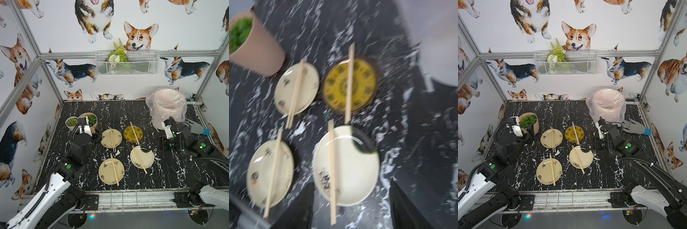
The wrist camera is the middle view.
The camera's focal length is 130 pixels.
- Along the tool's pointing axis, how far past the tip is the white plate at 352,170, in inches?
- Around 5.3 in.
